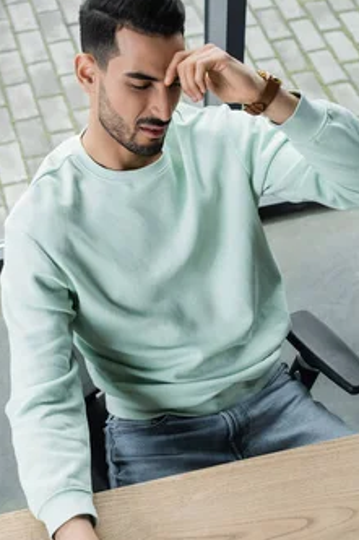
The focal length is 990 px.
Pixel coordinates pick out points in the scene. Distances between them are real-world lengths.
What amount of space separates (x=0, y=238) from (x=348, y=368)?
1586 mm

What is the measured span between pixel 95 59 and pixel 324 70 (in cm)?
176

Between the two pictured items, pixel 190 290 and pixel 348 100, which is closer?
pixel 190 290

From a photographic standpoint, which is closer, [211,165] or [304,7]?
[211,165]

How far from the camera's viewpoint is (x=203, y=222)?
1.87 meters

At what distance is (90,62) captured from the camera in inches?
67.3

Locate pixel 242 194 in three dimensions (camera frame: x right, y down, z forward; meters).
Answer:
(0.12, -0.14, 1.88)

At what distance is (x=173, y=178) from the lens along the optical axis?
183 cm

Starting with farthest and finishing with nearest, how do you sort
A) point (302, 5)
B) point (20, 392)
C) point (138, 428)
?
point (302, 5) → point (138, 428) → point (20, 392)

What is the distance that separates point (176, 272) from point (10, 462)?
44.3 inches

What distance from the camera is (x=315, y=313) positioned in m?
3.07

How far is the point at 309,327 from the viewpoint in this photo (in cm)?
202

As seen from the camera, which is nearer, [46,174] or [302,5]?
[46,174]

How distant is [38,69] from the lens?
3.24 metres

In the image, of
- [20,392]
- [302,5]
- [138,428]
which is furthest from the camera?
[302,5]

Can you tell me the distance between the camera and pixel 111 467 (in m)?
2.00

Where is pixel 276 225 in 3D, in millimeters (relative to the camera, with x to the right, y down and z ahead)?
(328, -149, 3335)

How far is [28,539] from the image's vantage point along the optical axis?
162 centimetres

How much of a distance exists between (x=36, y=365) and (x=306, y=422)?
24.0 inches

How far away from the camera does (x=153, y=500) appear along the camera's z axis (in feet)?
5.43

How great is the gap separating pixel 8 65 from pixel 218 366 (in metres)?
1.64

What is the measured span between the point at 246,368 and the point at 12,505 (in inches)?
38.7

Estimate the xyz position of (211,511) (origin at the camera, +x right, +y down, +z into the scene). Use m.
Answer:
(0.05, 0.41, 1.64)
